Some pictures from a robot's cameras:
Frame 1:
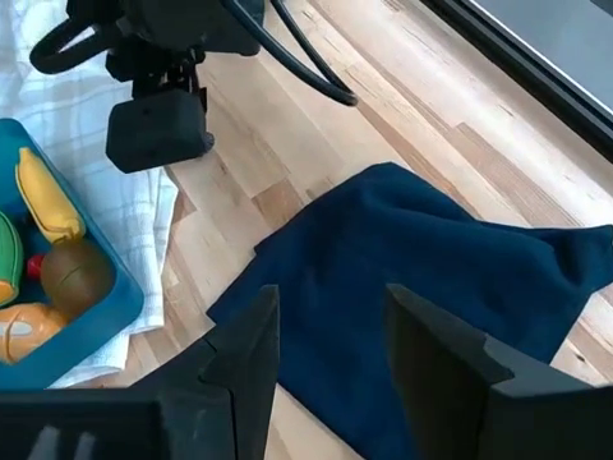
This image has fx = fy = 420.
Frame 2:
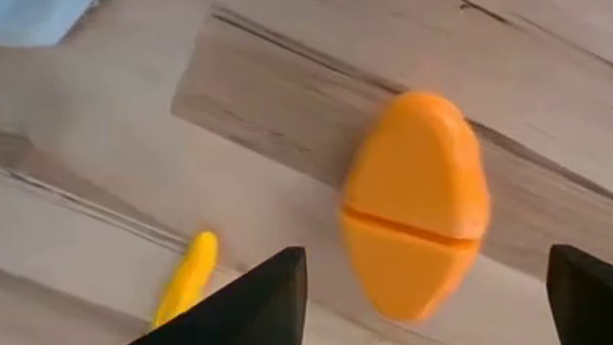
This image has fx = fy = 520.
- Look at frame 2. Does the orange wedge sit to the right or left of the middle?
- Right
